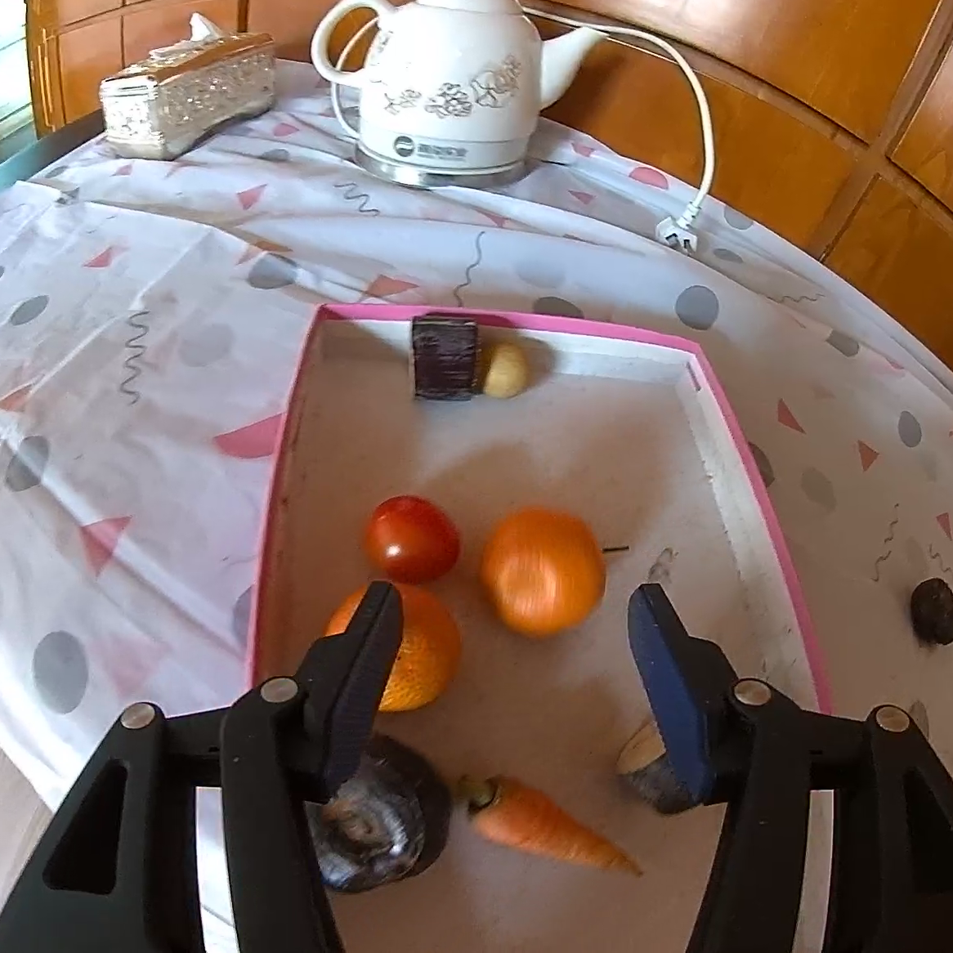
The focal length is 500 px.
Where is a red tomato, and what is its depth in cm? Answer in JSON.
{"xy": [410, 538], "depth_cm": 15.5}
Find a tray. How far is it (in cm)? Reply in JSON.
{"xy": [624, 434], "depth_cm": 23.1}
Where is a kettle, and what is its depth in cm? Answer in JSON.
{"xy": [456, 80], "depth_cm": 27.8}
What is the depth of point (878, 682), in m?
0.189
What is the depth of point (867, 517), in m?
0.256
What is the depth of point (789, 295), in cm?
37.2
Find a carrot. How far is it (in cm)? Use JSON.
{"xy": [515, 814], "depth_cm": 11.3}
